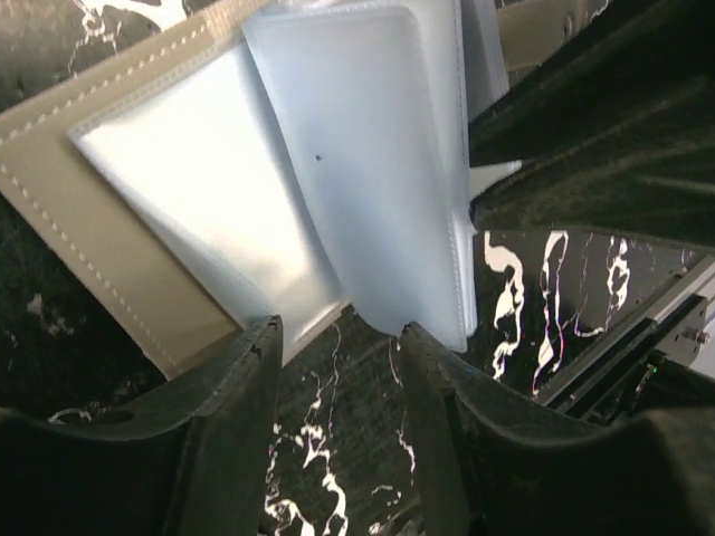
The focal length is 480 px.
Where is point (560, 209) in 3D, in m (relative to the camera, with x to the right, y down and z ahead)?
(0.048, -0.014, 0.115)

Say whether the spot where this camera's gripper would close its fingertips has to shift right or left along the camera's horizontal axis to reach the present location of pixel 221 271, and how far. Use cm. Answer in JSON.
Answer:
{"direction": "left", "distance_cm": 3.4}

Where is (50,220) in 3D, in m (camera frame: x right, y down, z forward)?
(-0.074, -0.011, 0.114)

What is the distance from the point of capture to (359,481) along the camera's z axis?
21.6 cm

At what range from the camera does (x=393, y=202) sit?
0.423 feet

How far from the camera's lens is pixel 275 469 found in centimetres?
18.4

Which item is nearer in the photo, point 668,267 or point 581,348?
point 581,348

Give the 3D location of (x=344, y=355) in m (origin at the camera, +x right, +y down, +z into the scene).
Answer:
(-0.005, 0.034, 0.187)

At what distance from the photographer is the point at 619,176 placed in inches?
4.04

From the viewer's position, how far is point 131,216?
124 millimetres

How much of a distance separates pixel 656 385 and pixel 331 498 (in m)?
0.267

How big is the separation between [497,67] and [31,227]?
0.459 feet

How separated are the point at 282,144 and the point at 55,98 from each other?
57 millimetres

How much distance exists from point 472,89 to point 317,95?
5.5cm

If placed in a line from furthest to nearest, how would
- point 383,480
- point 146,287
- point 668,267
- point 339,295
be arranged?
point 668,267 > point 383,480 > point 339,295 > point 146,287

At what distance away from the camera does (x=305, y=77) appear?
0.402ft

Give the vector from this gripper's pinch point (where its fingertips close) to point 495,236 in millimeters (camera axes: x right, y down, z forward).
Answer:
(68, -34, 71)

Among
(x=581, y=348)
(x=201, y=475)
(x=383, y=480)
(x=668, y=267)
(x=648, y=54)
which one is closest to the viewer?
(x=201, y=475)

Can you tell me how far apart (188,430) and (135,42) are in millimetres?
95

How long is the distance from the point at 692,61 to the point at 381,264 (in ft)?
0.293

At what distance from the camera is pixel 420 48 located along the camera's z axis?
0.105 metres

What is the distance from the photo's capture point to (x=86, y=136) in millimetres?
113

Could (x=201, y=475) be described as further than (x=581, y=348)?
No

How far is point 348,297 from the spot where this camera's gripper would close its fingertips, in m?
0.027

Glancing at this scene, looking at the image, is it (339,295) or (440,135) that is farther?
(339,295)

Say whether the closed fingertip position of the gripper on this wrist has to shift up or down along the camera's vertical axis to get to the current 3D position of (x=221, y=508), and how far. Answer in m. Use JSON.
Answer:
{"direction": "down", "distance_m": 0.023}

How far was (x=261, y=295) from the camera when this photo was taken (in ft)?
0.497
